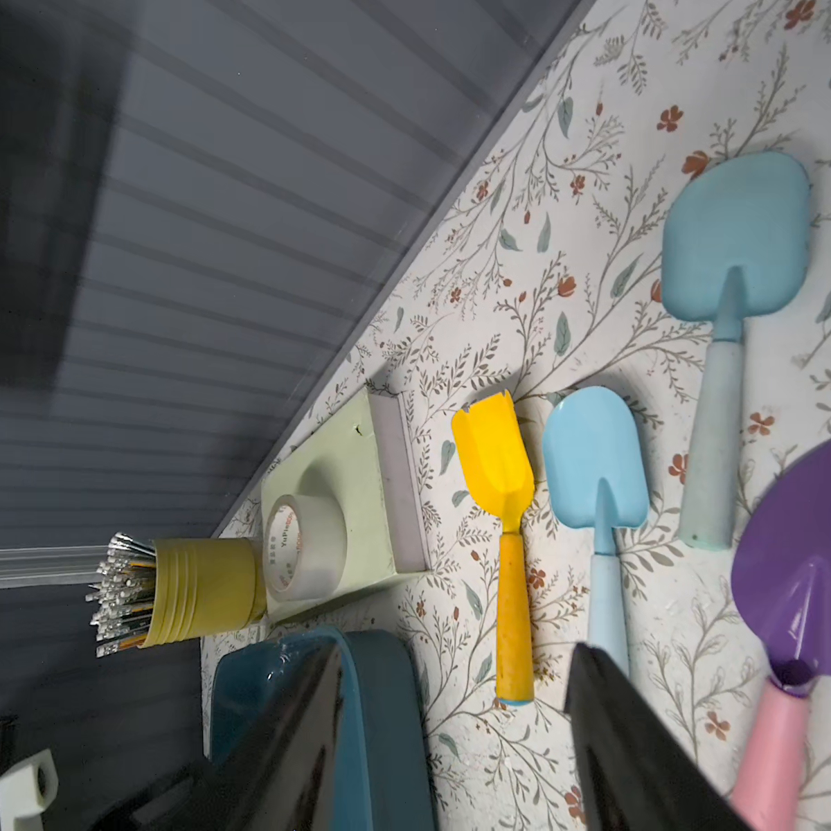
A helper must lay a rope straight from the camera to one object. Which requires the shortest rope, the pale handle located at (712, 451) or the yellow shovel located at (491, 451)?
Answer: The pale handle
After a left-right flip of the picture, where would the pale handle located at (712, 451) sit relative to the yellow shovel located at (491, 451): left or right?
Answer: Left
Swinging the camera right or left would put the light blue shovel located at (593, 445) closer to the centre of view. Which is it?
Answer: Right
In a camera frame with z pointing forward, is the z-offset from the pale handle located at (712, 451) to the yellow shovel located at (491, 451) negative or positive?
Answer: Positive
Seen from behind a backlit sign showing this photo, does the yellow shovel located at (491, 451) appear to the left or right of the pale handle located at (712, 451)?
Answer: Right
